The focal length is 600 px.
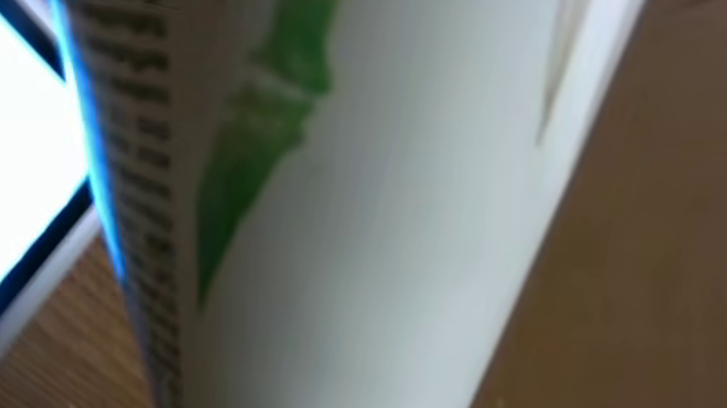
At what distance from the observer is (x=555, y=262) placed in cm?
25.7

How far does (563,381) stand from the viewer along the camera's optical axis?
1.012ft

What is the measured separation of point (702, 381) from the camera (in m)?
0.288

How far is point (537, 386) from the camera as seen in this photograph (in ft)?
1.038

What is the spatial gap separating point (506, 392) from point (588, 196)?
0.455 feet

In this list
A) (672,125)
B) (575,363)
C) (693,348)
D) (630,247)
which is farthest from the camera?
(575,363)

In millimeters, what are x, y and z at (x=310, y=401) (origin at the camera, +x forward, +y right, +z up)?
(65, -6, -22)

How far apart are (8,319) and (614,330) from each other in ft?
0.800

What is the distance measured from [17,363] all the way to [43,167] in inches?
4.01

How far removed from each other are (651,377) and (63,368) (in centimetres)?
26.3

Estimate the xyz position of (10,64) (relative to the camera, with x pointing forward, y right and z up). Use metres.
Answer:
(0.137, -0.087, 0.034)

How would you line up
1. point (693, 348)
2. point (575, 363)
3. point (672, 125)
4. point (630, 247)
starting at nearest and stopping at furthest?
point (672, 125)
point (630, 247)
point (693, 348)
point (575, 363)

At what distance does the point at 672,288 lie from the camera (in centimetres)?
25.4

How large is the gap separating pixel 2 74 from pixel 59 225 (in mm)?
40

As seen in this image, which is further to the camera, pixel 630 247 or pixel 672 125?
pixel 630 247

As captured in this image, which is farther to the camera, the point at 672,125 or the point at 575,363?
the point at 575,363

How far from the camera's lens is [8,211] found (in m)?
0.138

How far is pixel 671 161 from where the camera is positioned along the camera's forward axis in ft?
0.709

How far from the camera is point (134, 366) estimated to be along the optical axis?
0.823ft

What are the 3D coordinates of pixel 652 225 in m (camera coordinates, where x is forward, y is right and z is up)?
(0.236, 0.108, -0.008)

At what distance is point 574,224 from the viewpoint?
24.3 cm

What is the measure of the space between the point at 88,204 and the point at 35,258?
0.020m
